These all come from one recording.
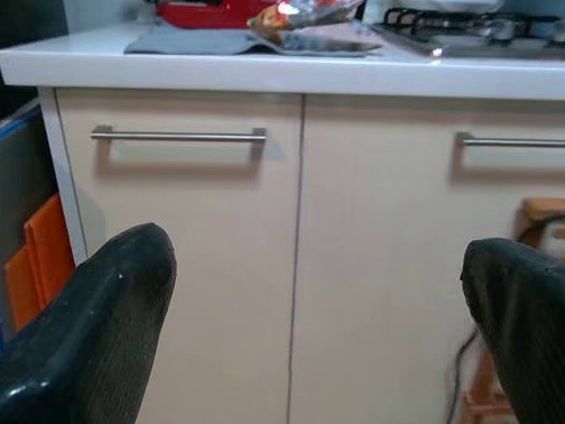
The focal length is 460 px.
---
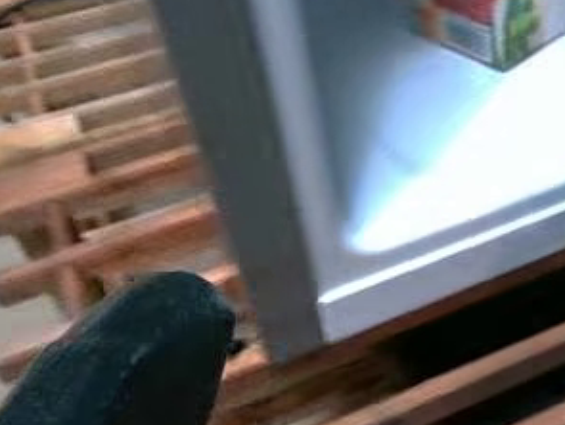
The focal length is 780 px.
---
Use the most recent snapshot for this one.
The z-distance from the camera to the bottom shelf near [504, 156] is twenty-nine centimetres.
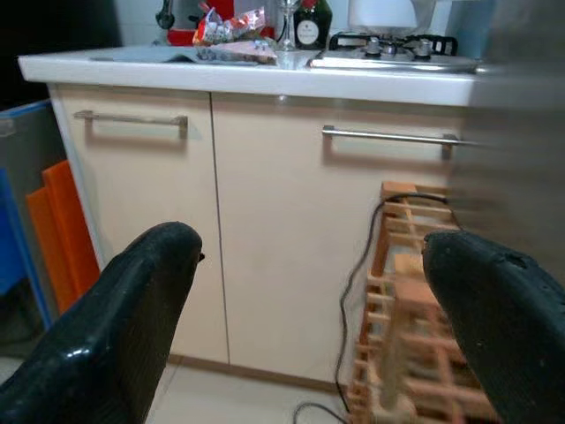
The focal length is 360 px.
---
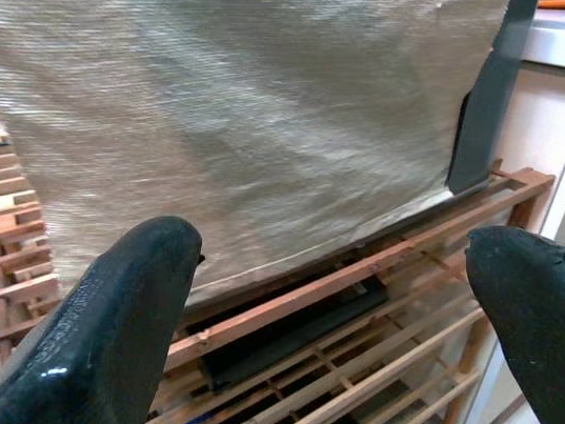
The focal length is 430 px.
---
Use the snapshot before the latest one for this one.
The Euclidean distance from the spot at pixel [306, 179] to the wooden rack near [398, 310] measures thirty-one centimetres.
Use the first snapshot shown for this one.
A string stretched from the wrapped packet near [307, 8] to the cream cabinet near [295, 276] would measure thirty-five centimetres.
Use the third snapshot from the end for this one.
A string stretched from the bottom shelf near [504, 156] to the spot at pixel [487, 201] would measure three centimetres.
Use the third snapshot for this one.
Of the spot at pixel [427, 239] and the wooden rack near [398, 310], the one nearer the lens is the spot at pixel [427, 239].
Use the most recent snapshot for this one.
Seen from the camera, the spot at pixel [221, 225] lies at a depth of twenty-seven centimetres.
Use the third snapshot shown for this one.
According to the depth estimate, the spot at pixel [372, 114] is fifty-three centimetres from the camera.
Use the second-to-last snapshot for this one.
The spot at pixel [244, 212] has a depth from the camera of sixty-six centimetres.
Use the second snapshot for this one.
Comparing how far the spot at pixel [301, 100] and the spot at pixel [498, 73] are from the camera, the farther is the spot at pixel [498, 73].
